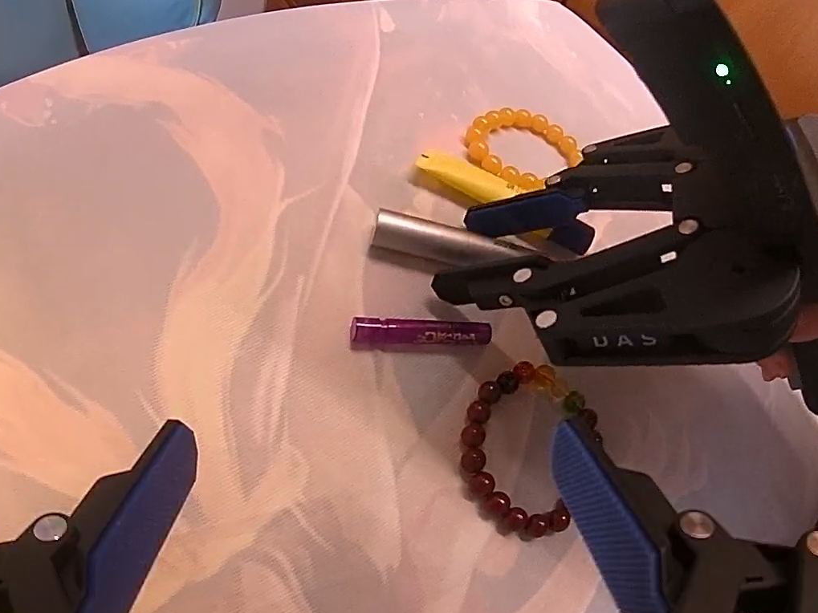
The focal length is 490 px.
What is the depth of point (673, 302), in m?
0.119
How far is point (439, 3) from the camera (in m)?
0.354
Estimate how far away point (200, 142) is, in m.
0.238
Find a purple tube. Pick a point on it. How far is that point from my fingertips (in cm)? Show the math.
Where the fingertips would meet: pixel (370, 422), depth ≈ 13.1 cm
Purple tube: pixel (421, 333), depth ≈ 20.2 cm
Ahead = object depth - fingertip depth = 20.2 - 13.1 = 7.1 cm
Right of the fingertips ≈ 2.1 cm
Down from the fingertips ≈ -1.9 cm
Total distance = √(ahead² + right² + down²) = √(7.1² + 2.1² + (-1.9)²) = 7.6 cm
